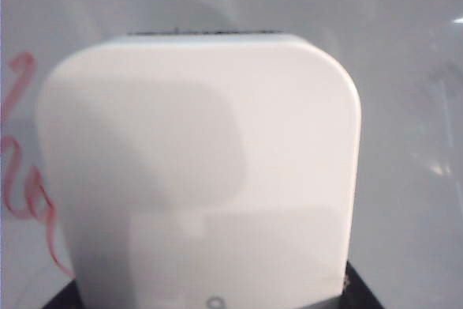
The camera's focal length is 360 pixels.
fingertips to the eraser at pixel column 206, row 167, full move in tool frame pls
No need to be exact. The gripper-frame move from the fingertips to the eraser at pixel column 206, row 167 is 0 centimetres left, 3 centimetres up and 0 centimetres back.
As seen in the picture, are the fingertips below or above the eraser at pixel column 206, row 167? In the picture, the fingertips are below the eraser at pixel column 206, row 167.
